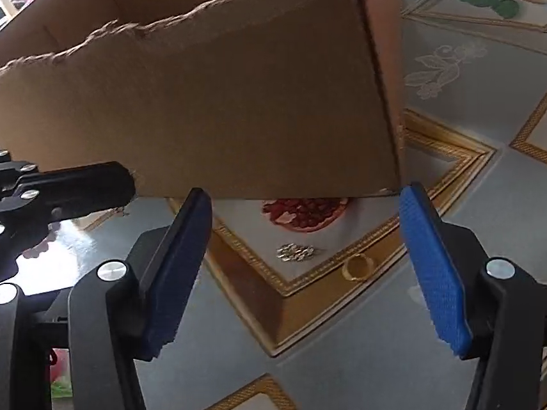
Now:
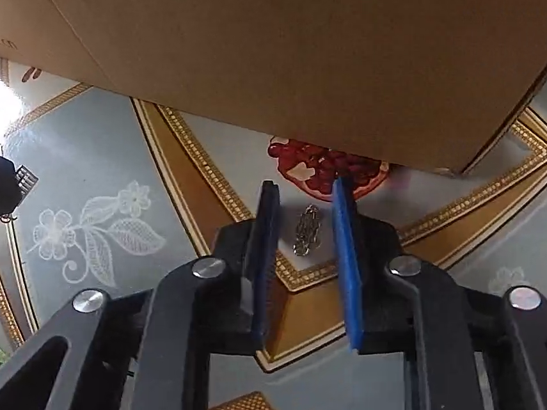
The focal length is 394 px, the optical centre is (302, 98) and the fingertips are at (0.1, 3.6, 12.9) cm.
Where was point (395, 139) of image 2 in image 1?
[338, 177]
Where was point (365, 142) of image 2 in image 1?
[323, 186]
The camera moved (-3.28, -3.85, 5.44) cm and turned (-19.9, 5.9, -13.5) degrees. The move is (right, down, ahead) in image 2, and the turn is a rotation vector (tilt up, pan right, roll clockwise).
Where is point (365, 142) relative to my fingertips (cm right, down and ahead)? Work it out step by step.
Match in image 1: (323, 186)
Lens distortion: small
Corrected for the turn = (323, 186) rotated by (19.9, -5.9, 13.5) degrees = (278, 46)
Shift in y = 46 - 142 = -96 px
Pixels from centre = 46 - 98 = -52 px
Depth = (focal length * move down - pixels from centre * move ahead) / shift = (394 * (-3.85) - (-52) * 5.44) / (-96) = (-1516.9 - (-282.88)) / (-96) = -1234.02 / (-96) = 12.9 cm
Right of the camera = (x - centre x) * depth / focal length = (365 - 302) * 12.9 / 394 = 2.1 cm
Down from the camera = (y - centre y) * depth / focal length = (142 - 98) * 12.9 / 394 = 1.4 cm
From the fingertips = (right, down, depth) - fingertips = (2.1, 1.4, 12.9) - (0.1, 3.6, 12.9) = (2.0, -2.2, 0.0) cm
Would closing now pinch that exact spot? no
